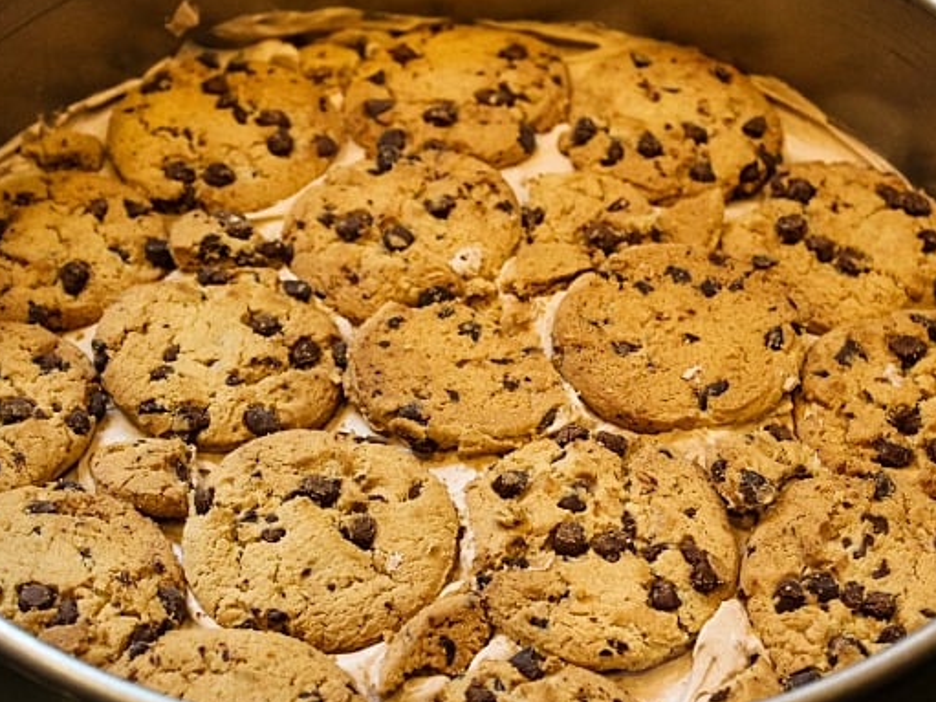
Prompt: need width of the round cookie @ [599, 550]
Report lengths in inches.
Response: 1.9 inches

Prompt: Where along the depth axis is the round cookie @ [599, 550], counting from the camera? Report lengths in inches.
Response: 17.6 inches

